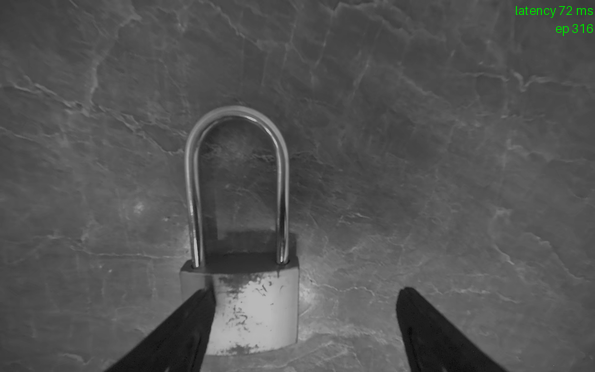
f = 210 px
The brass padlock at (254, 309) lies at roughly 10.2 cm from the camera.
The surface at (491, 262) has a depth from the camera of 13.5 cm.
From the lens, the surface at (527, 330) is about 15.5 cm away.
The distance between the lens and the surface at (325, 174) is 10.8 cm.
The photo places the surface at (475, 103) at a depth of 10.8 cm.
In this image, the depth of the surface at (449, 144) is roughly 11.2 cm.
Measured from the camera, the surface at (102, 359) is 11.8 cm away.
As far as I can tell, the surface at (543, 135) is 11.8 cm from the camera.
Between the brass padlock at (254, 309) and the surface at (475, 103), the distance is 14.9 cm.
